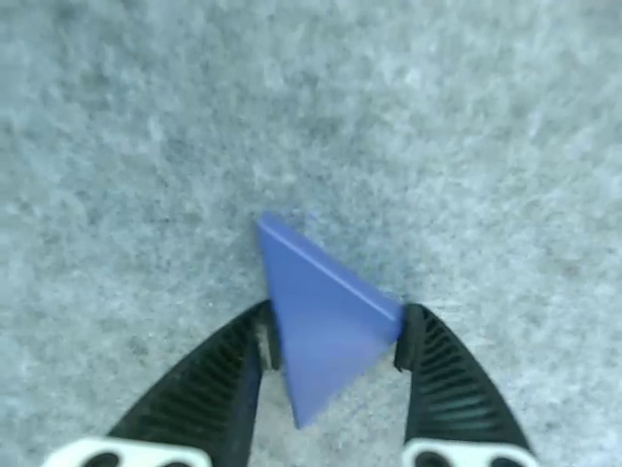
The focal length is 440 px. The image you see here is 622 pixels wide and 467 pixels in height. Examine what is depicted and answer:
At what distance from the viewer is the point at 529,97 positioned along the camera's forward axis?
9.8 cm

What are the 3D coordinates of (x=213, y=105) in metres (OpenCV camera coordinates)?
(-0.025, -0.029, 0.099)

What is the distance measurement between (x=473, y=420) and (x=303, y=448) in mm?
72

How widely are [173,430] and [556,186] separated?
0.322 feet

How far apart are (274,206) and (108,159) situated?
0.04 meters

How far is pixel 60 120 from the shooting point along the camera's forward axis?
0.10 metres

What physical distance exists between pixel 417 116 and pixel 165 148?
0.193 ft

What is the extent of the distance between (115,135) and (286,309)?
5.8 centimetres

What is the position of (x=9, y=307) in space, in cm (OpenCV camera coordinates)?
(-8.6, 2.0, 12.0)

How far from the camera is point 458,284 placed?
0.378ft

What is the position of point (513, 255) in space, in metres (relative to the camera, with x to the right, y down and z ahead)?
(0.049, 0.005, 0.111)

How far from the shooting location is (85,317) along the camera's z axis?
121mm

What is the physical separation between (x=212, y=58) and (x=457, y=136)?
0.06m

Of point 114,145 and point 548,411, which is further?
point 548,411

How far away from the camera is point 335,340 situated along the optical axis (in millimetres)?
110

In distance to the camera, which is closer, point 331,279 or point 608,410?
point 331,279

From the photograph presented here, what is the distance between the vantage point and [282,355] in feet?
0.38

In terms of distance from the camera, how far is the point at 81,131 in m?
0.10

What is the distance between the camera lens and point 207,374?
0.09 meters

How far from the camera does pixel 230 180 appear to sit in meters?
0.11

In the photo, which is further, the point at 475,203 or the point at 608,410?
the point at 608,410
